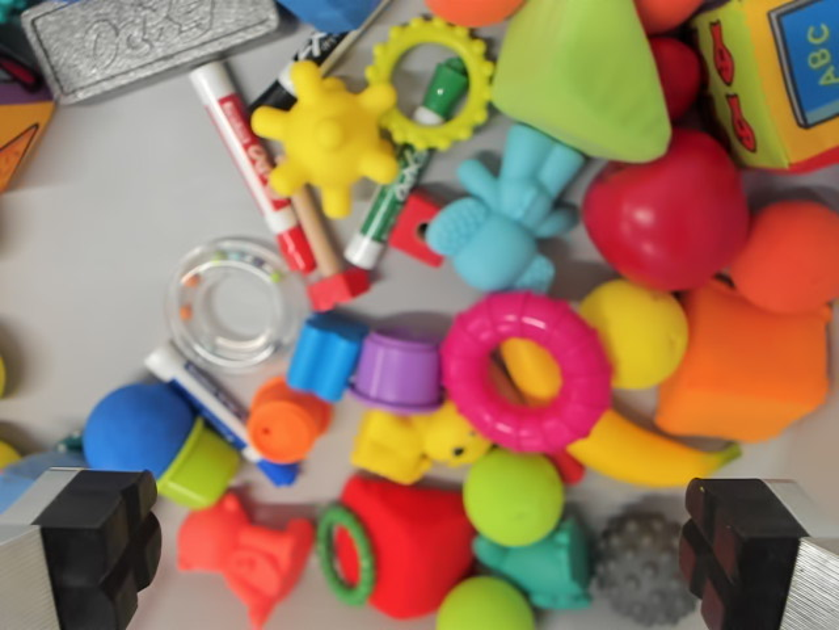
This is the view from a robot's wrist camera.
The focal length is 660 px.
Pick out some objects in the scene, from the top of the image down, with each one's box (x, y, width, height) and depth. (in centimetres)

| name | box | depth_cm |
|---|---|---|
| silver whiteboard eraser | [22, 0, 259, 104] | 34.1 |
| yellow toothed ring | [366, 17, 128, 134] | 34.7 |
| red dry erase marker | [190, 62, 126, 211] | 35.2 |
| yellow spiky toy | [252, 62, 147, 157] | 31.3 |
| light blue rubber toy | [426, 125, 159, 168] | 35.2 |
| clear ring rattle | [166, 239, 143, 132] | 41.0 |
| pink ring toy | [442, 293, 169, 160] | 36.3 |
| purple toy cup | [351, 331, 92, 84] | 37.3 |
| yellow toy banana | [501, 339, 240, 149] | 40.2 |
| coral rubber animal toy | [351, 402, 141, 82] | 40.3 |
| light blue rubber toy | [0, 450, 88, 63] | 37.6 |
| coral rubber animal toy | [178, 494, 137, 136] | 42.9 |
| gray spiky ball | [596, 513, 100, 114] | 40.4 |
| light blue rubber toy | [473, 517, 118, 93] | 40.9 |

